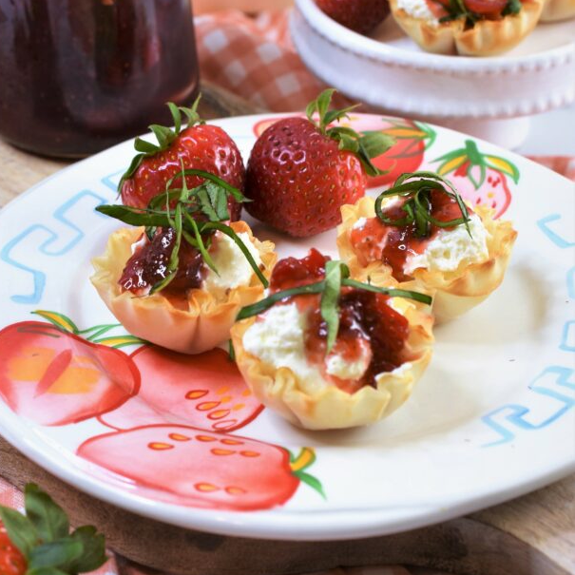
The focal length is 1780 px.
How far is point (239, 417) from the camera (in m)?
0.389
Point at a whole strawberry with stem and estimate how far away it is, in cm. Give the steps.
Position in the image: (309, 169)
Edge pixels: (257, 218), (354, 130)
Size in pixels = √((354 − 257)² + (218 − 130)²) = 131 px
Physical size ≈ 3.2 cm
Distance from the camera = focal length × physical size ÷ size in pixels = 1780 × 3.2 ÷ 131 = 43.5 cm
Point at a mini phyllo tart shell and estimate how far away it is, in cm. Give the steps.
Position in the image: (330, 395)
Edge pixels: (254, 393), (427, 364)
Size in pixels = √((427 − 254)² + (393 − 364)²) = 175 px
Physical size ≈ 3.6 cm
Distance from the camera = focal length × physical size ÷ size in pixels = 1780 × 3.6 ÷ 175 = 36.6 cm
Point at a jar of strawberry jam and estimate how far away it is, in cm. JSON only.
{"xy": [80, 8], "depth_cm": 47.2}
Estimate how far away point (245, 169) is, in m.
0.449
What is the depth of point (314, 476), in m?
0.363
